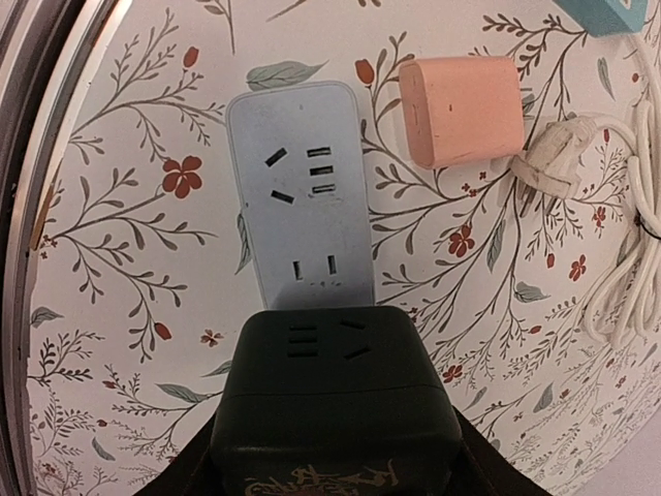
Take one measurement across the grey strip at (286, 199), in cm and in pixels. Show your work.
Real size ≈ 4.4 cm
Endpoints: (240, 204), (366, 191)
Size in pixels = √((366 − 240)² + (204 − 191)²) = 127 px
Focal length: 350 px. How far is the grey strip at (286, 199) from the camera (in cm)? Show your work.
Depth = focal length × real size / size in pixels = 350 × 4.4 / 127 = 12.1 cm
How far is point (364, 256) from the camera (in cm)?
13.0
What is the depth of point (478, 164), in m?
0.151
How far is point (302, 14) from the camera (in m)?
0.118
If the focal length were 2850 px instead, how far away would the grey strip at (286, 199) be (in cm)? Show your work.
Depth = focal length × real size / size in pixels = 2850 × 4.4 / 127 = 98.7 cm
